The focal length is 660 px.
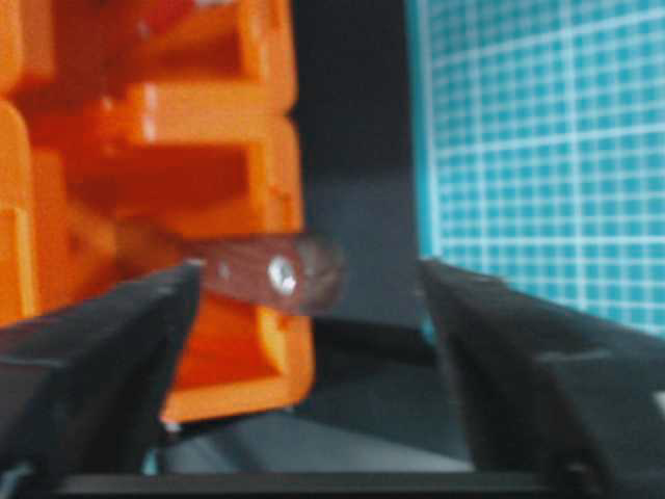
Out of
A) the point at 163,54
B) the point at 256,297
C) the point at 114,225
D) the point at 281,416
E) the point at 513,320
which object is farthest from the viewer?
the point at 281,416

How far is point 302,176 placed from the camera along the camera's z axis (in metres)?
0.438

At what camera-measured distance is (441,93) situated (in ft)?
1.207

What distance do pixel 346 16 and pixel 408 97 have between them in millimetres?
71

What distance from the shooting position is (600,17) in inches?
12.12

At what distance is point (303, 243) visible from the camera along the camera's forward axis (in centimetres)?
18.9

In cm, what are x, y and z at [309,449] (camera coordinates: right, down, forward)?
(-0.7, 13.7, 44.2)

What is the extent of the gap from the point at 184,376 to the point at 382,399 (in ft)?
0.626

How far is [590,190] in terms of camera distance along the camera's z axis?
0.315 meters

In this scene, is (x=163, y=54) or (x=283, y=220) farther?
(x=163, y=54)

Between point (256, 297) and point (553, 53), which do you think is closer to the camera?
point (256, 297)

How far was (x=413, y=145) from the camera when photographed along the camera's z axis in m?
0.381

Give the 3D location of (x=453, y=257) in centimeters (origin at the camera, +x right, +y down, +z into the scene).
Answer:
(7.4, 0.7, 36.7)

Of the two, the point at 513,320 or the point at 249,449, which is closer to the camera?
the point at 513,320

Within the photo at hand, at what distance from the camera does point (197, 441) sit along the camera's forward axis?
524mm

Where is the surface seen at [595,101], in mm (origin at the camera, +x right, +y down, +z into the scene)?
(130, -68, 311)

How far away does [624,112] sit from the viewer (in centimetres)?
30.2

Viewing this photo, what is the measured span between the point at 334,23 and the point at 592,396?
1.224ft

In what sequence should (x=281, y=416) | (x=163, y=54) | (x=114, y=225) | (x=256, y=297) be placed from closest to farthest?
(x=256, y=297)
(x=163, y=54)
(x=114, y=225)
(x=281, y=416)

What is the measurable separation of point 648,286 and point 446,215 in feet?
0.365

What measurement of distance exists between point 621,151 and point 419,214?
0.115 meters

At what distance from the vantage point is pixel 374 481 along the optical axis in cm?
7.7

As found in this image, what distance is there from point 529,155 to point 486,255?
57 mm
